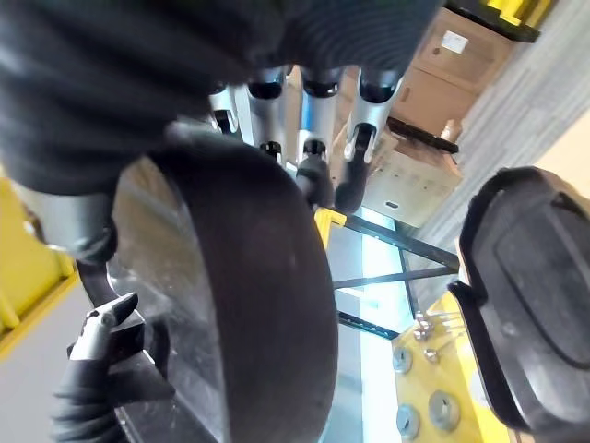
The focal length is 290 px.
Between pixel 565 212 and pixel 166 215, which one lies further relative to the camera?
pixel 565 212

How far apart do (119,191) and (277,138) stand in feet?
0.37

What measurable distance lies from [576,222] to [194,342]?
0.36m

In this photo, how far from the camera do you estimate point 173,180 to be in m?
0.09

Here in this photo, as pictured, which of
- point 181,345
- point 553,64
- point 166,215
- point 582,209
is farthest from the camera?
point 553,64

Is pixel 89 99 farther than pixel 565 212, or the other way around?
pixel 565 212

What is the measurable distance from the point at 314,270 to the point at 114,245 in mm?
62

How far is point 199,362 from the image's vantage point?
19.1 cm

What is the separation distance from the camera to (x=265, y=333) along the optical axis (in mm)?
82

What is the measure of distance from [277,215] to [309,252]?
0.65 inches

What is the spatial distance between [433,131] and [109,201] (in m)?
1.90

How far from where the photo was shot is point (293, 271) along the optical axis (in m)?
0.09

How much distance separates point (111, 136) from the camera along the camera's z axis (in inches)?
2.08

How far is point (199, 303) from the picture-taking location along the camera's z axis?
7.27 inches

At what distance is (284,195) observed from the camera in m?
0.09

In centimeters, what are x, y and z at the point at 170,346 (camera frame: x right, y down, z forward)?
(-9.0, 8.9, 23.6)

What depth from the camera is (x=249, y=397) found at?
0.279 feet

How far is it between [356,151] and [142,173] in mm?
113

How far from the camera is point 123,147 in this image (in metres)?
0.06

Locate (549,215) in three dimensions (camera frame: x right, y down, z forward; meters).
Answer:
(0.281, -0.022, 0.301)

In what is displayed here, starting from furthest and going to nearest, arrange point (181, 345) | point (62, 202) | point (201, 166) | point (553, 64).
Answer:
point (553, 64) > point (181, 345) > point (201, 166) > point (62, 202)

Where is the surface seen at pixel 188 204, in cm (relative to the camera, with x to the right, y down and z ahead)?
(-2.8, -0.9, 8.7)

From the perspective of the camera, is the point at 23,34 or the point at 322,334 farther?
the point at 322,334
